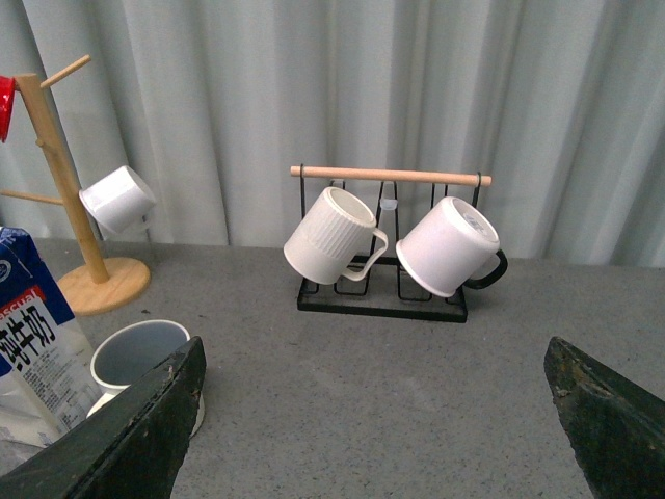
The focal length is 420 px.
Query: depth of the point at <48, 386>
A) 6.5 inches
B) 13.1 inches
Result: B)
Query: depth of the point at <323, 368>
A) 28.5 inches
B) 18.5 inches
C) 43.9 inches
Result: B)
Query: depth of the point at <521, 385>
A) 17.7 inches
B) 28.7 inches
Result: A)
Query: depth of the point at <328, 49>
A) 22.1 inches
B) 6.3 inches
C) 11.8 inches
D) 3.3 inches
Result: A)
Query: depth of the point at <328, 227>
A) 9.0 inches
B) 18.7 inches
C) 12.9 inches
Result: B)
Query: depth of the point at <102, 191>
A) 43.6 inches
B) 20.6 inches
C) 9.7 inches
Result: B)
